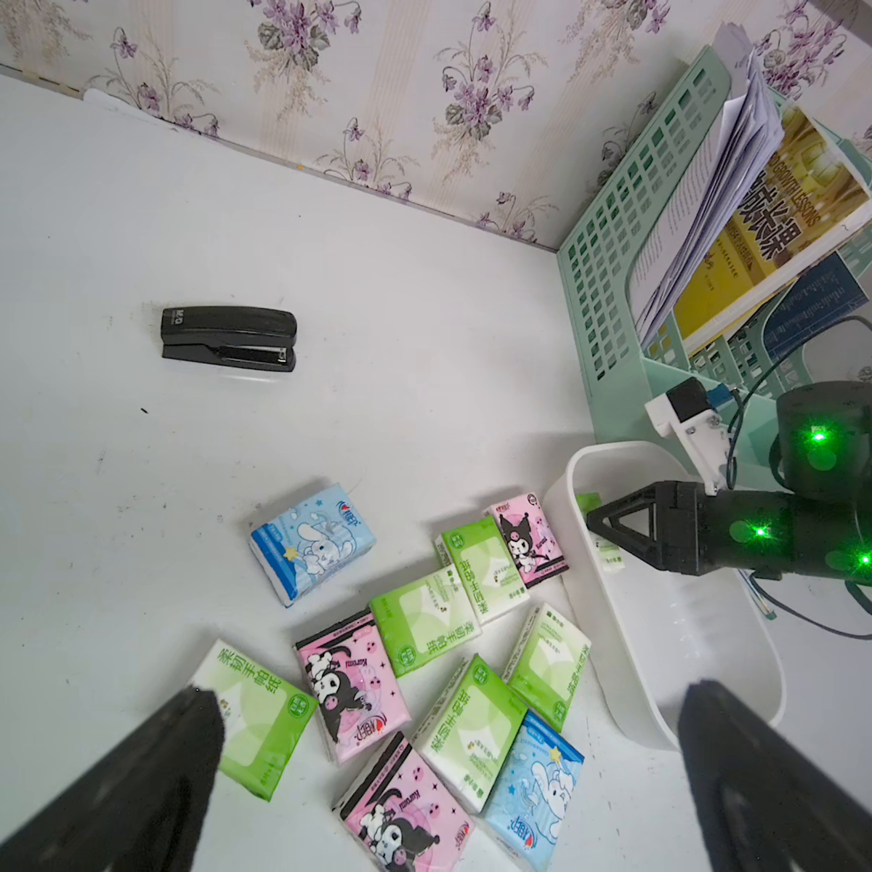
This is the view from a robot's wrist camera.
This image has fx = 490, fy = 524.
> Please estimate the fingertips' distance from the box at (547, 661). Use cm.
31.4cm.
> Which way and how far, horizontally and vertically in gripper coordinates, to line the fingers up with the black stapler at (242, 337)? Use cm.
17.2cm to the left, 2.9cm down.
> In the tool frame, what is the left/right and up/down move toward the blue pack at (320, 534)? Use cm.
9.8cm to the left, 13.8cm down.
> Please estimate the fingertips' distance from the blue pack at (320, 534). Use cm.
28.2cm.
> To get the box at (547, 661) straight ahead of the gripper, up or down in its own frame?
Down.
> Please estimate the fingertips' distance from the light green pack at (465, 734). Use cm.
27.2cm.
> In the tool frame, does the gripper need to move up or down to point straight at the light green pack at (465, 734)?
Down.
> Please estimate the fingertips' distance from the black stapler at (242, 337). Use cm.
36.9cm.
